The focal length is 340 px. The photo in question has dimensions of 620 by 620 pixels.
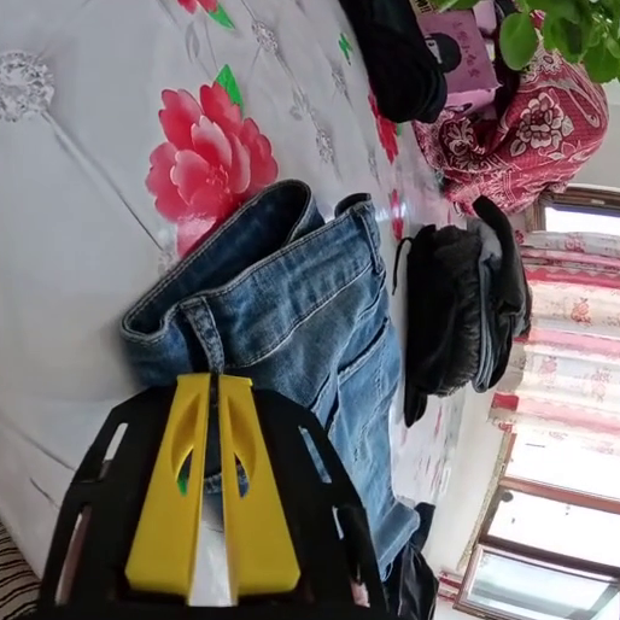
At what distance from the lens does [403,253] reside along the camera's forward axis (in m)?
0.662

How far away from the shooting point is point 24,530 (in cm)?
10.4

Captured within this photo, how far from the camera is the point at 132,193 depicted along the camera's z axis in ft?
0.521

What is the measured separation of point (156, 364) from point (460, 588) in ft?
11.310

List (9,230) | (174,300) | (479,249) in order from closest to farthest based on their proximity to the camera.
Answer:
1. (9,230)
2. (174,300)
3. (479,249)

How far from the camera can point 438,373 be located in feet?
2.390

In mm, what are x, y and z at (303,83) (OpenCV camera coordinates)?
(7, -243, 333)

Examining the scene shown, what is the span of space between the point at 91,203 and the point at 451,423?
244.3cm

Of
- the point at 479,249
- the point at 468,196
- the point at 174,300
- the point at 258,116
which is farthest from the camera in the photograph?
the point at 468,196

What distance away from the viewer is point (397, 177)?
63.4 centimetres

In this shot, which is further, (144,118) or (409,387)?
(409,387)

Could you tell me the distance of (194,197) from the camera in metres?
0.201

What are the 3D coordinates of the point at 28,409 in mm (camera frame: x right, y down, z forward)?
(-128, 41, 114)

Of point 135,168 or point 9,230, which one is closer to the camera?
point 9,230

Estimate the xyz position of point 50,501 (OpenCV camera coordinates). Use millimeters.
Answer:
(-129, 95, 118)

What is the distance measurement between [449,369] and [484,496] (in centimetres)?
228.6

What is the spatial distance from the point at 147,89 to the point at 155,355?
0.514 feet

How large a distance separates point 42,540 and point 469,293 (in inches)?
29.41

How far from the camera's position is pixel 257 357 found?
19.7 cm

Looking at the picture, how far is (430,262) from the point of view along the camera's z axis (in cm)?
70.0

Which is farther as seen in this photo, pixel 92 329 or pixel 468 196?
pixel 468 196

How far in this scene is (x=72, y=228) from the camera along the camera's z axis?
13.1cm

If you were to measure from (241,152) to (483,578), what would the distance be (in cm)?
380.9
